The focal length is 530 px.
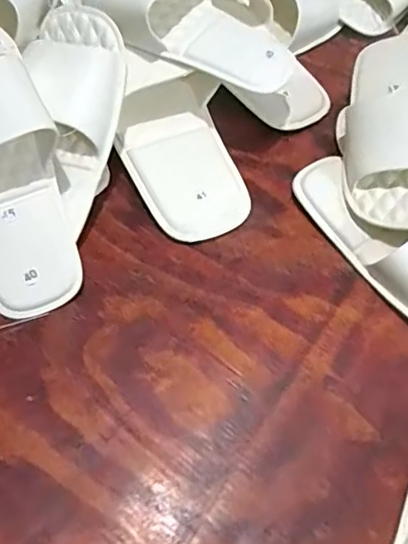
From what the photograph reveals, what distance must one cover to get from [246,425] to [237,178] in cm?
22.4

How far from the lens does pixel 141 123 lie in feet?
1.60

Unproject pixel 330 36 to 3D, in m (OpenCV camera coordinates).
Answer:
(0.149, -0.278, 0.613)

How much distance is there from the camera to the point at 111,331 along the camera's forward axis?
16.35 inches

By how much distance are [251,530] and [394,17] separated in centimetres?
57.7

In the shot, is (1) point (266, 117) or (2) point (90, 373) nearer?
(2) point (90, 373)

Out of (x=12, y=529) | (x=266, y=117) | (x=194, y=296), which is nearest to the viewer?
(x=12, y=529)

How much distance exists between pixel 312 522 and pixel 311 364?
0.11m

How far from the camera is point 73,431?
37.5 cm

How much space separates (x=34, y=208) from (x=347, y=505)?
309 millimetres

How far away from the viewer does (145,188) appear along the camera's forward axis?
1.550 ft

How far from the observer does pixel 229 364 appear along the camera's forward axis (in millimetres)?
405

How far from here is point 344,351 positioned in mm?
416

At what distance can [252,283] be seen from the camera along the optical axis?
0.44m

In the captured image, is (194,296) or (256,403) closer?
(256,403)

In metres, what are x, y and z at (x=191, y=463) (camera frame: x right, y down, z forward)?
(-0.009, 0.130, 0.369)

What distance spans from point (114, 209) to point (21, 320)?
0.13m

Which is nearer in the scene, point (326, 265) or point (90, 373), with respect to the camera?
point (90, 373)

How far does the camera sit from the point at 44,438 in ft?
1.22

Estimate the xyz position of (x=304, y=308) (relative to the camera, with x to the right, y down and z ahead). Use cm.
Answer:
(8.1, 2.9, 43.3)

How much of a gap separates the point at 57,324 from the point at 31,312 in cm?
2.3

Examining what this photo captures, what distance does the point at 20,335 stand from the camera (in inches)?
16.15

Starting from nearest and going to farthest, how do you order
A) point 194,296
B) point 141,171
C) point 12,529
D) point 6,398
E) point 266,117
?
point 12,529 < point 6,398 < point 194,296 < point 141,171 < point 266,117
